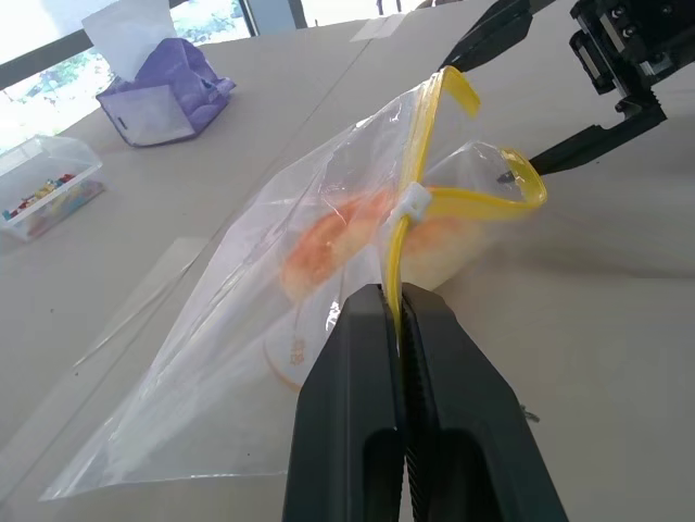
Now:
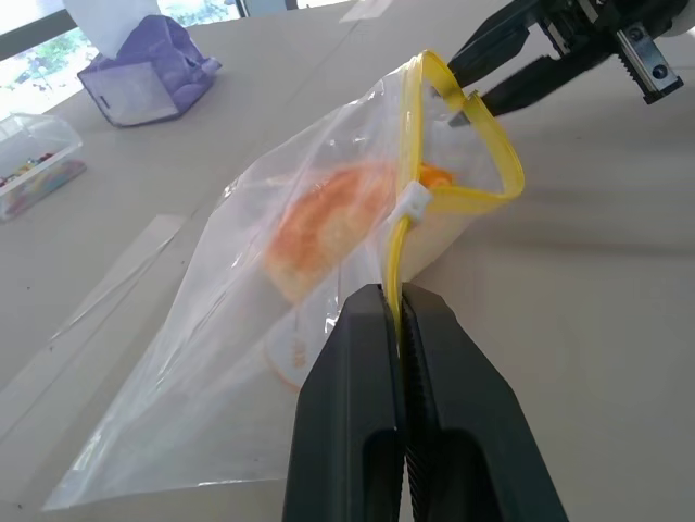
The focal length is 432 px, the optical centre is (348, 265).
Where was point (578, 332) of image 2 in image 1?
[606, 362]
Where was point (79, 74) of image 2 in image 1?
[98, 96]
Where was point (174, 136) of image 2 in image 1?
[190, 156]
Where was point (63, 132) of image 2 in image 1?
[83, 154]
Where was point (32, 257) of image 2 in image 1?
[54, 279]
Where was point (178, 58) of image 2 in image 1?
[195, 80]
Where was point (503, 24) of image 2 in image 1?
moved
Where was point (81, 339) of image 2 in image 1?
[106, 365]
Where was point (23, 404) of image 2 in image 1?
[51, 430]
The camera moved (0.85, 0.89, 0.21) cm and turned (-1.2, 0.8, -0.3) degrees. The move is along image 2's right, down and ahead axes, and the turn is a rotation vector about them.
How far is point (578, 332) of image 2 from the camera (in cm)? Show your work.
Match in image 1: (606, 362)
Lens distortion: small
Without the rotation = (606, 362) rotated by (1.2, -0.8, 0.3) degrees = (596, 353)
Parallax in y = 353 - 332 = 21 px
Pixels from centre = 353 - 265 = 88 px
Depth = (focal length · move down - pixels from centre · move ahead) / parallax = (432 · 0.89 - 88 · 0.21) / 21 = (384.48 - 18.48) / 21 = 366 / 21 = 17.4 cm
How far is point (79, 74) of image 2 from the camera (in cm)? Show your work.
Match in image 1: (98, 96)
Lens distortion: small
Without the rotation = (98, 96) rotated by (1.2, -0.8, 0.3) degrees = (89, 83)
Parallax in x = 89 - 79 = 10 px
Pixels from centre = 89 - 348 = -259 px
Depth = (focal length · move right - pixels from centre · move ahead) / parallax = (432 · 0.85 - (-259) · 0.21) / 10 = (367.2 - (-54.39)) / 10 = 421.59 / 10 = 42.2 cm
